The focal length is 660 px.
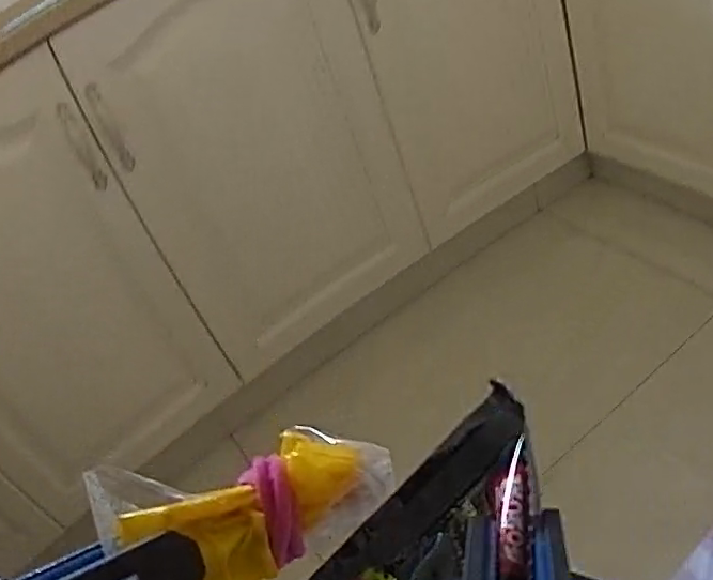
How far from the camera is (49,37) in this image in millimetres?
754

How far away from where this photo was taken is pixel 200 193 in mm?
964

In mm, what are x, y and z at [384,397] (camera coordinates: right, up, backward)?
(46, -181, -1107)

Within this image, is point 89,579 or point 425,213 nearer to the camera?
point 89,579

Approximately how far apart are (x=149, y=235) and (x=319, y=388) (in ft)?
1.383

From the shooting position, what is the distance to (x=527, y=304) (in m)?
1.165

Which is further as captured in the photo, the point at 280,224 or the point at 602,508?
the point at 280,224

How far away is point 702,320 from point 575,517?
428mm

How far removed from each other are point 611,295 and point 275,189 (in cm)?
60.9

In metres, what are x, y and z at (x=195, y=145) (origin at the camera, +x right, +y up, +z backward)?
(-0.240, 0.211, -0.928)

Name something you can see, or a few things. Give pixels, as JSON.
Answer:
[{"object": "black snack packet", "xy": [467, 500]}]

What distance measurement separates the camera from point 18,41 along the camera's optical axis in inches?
28.84

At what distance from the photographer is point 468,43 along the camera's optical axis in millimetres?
1088

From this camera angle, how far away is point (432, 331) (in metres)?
1.191

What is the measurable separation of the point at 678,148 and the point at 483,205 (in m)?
0.395

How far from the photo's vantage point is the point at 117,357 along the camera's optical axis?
99.5cm

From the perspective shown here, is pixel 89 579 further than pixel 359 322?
No

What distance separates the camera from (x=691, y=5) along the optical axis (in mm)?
901
